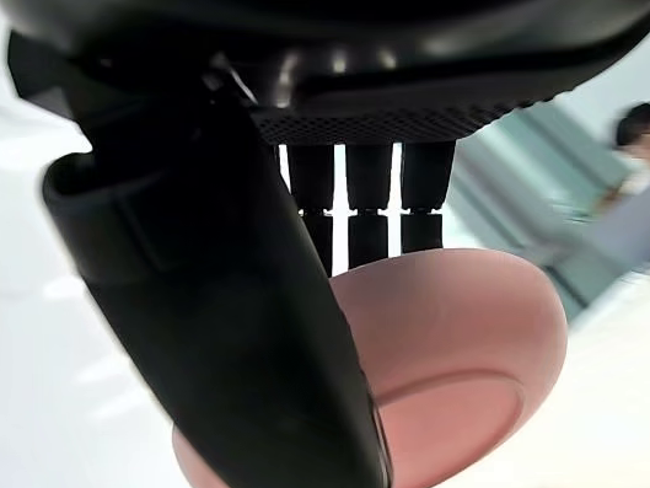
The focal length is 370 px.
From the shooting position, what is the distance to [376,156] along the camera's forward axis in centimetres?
11.3

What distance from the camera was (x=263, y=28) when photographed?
4.7 centimetres

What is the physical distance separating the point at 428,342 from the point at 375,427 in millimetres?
32

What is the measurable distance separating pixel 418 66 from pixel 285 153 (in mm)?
63

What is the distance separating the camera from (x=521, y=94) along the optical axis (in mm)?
59

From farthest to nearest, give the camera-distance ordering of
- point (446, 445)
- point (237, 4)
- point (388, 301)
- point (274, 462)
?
1. point (446, 445)
2. point (388, 301)
3. point (274, 462)
4. point (237, 4)

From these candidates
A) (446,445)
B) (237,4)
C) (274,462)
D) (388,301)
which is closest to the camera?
(237,4)

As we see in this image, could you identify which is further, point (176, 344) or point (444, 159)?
point (444, 159)

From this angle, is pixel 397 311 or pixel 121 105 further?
pixel 397 311

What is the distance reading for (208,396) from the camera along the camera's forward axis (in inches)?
2.37

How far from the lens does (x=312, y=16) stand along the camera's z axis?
46 millimetres

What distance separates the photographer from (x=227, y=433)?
0.06 metres

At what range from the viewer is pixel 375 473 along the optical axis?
0.250ft

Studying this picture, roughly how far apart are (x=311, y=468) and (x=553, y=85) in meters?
0.08

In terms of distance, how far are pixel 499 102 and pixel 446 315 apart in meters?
0.06

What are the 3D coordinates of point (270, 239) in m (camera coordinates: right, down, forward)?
(-0.008, -0.001, 0.057)

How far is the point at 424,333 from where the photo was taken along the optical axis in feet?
0.33

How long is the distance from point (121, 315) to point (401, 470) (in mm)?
120

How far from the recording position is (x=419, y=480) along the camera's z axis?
14.3 centimetres

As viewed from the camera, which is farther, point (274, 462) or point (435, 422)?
point (435, 422)

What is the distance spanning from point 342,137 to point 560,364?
0.389 ft

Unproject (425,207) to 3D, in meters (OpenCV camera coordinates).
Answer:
(0.034, -0.013, 0.126)

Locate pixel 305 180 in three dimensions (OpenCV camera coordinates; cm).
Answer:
(-0.6, -2.0, 11.8)
